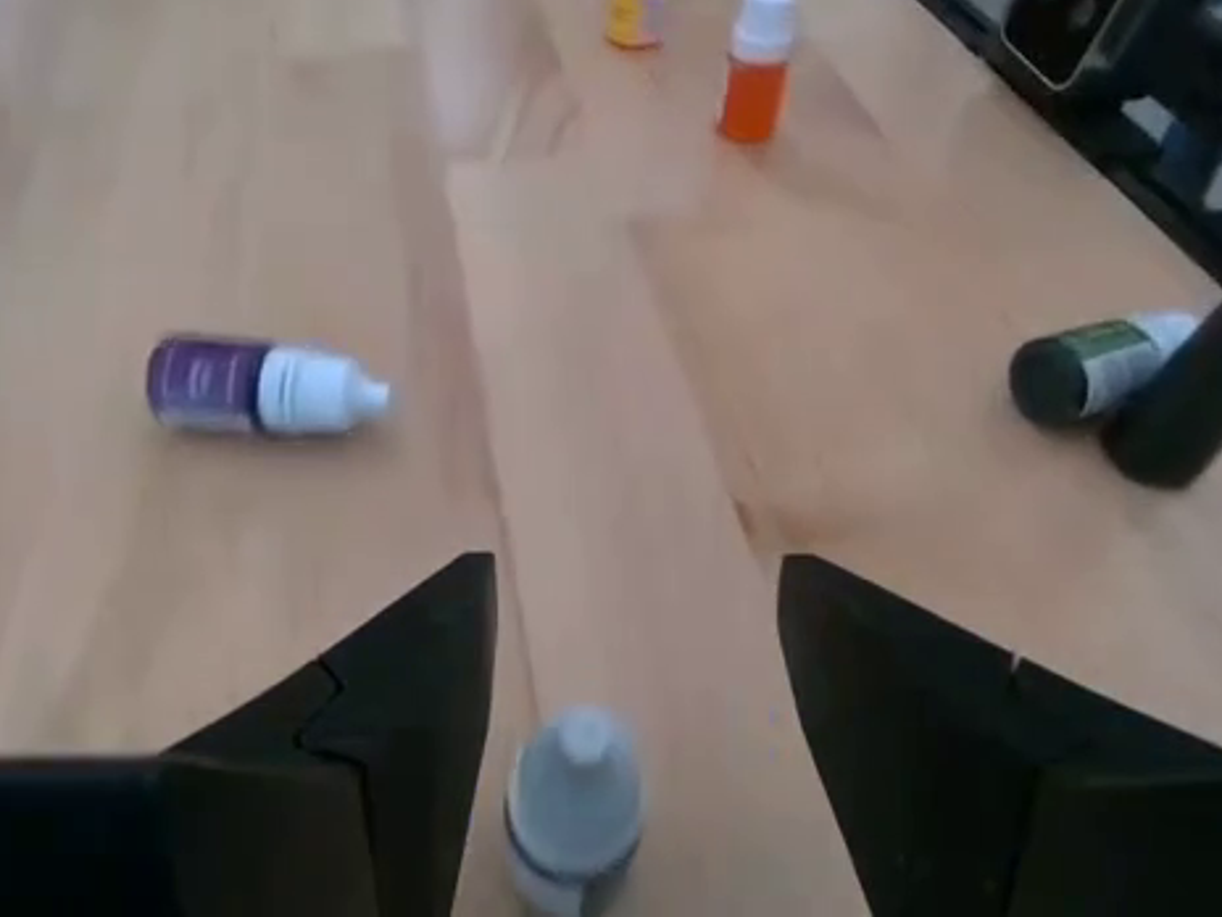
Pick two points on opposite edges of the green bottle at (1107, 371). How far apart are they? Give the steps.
Actual size ≈ 1.9 cm
Endpoints: (1095, 323), (1116, 404)
Size in the image = √((1116 − 1095)² + (404 − 323)²) = 84 px
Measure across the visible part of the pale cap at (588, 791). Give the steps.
Actual size ≈ 1.7 cm
Endpoints: (512, 791), (641, 791)
Size in the image = 641 − 512 = 129 px
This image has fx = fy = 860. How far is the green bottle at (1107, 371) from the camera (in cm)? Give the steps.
Distance from the camera = focal length × actual size / size in the image = 860 × 1.9 / 84 = 19.5 cm
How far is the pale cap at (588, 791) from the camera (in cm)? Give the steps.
Distance from the camera = focal length × actual size / size in the image = 860 × 1.7 / 129 = 11.3 cm
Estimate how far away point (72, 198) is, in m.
0.247
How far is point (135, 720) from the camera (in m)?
0.149
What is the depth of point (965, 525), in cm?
18.2
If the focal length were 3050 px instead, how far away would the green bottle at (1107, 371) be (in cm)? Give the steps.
Distance from the camera = focal length × actual size / size in the image = 3050 × 1.9 / 84 = 69.0 cm
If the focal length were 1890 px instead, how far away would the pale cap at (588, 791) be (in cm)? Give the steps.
Distance from the camera = focal length × actual size / size in the image = 1890 × 1.7 / 129 = 24.9 cm
